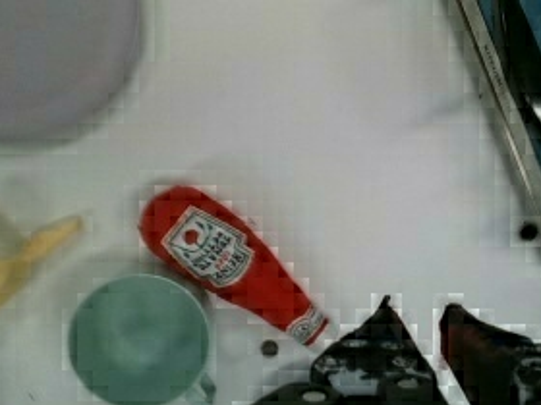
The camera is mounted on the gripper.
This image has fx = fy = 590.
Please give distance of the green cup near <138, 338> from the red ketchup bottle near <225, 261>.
About 9.5cm, straight-line.

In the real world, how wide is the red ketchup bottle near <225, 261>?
Roughly 5.2cm.

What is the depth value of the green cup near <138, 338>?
The camera is 46.2cm from the green cup near <138, 338>.

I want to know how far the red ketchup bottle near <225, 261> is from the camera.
44.3cm.

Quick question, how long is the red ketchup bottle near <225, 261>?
That's around 16.6cm.

